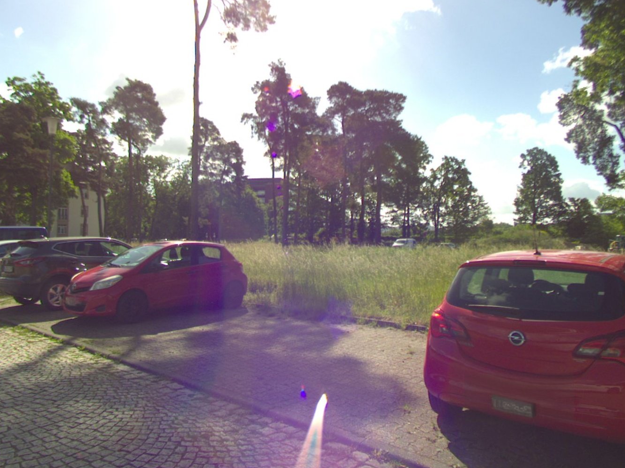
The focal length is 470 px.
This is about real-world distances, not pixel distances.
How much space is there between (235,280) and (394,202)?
43557mm

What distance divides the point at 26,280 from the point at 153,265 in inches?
116

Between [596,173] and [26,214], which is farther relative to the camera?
[26,214]

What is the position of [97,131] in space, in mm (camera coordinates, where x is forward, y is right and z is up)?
(66738, -31938, 14815)

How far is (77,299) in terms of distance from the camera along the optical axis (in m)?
8.34

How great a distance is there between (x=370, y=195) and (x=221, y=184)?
928 inches

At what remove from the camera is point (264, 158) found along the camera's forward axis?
55.9 m

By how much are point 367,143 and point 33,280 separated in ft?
148

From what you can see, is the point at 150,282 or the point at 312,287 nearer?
the point at 150,282

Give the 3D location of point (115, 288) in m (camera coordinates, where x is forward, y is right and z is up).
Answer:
(8.20, -3.54, -0.96)

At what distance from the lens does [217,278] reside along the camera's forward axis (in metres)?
9.97

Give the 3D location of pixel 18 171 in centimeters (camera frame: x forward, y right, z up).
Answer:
(3797, -2509, 520)

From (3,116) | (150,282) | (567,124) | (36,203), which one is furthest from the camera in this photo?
(36,203)

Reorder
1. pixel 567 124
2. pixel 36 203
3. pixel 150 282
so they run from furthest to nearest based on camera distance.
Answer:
pixel 36 203, pixel 567 124, pixel 150 282

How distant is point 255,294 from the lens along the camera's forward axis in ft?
38.8

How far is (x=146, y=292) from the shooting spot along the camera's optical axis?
8565mm

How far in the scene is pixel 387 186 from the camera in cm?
6336

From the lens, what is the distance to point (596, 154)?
4256 centimetres

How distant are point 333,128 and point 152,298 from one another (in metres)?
49.1

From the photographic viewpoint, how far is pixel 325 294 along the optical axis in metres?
10.3

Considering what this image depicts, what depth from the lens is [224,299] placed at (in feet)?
33.1

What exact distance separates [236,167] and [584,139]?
4868cm

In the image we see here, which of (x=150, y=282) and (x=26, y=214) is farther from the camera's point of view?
(x=26, y=214)
